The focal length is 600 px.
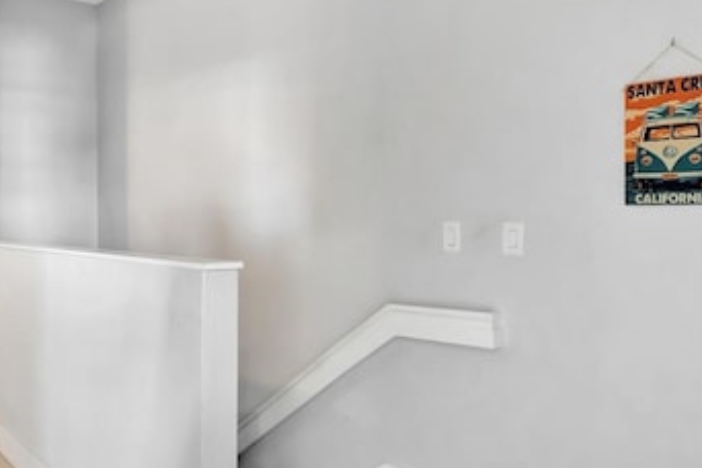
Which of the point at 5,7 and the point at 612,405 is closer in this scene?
the point at 612,405

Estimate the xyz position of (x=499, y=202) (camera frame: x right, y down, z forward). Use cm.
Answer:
(51, -12, 221)

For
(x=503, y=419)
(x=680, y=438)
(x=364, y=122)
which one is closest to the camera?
(x=680, y=438)

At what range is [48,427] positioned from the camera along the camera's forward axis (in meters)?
2.36

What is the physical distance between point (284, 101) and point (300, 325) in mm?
1127

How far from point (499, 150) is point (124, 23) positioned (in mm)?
3227

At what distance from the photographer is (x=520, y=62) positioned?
2.15m

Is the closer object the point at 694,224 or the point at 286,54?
the point at 694,224

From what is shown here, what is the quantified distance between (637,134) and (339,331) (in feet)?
4.77

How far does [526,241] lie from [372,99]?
90cm

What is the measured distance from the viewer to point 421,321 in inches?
92.9

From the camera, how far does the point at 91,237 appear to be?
14.8 ft

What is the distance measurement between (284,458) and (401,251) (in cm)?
132

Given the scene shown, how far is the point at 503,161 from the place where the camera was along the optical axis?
220 centimetres

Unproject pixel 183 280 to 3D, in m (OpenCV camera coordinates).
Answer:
(-0.48, 0.13, 1.64)

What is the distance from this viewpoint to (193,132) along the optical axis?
358 cm

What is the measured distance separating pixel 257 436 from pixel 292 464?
0.72ft

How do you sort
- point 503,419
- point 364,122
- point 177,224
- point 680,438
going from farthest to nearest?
1. point 177,224
2. point 364,122
3. point 503,419
4. point 680,438

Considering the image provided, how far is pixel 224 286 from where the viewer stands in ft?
5.36

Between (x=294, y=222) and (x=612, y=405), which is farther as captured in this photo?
(x=294, y=222)

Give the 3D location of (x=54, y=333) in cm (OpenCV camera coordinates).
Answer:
(-122, 41, 231)

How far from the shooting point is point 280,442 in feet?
10.1

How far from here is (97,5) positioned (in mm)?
4502
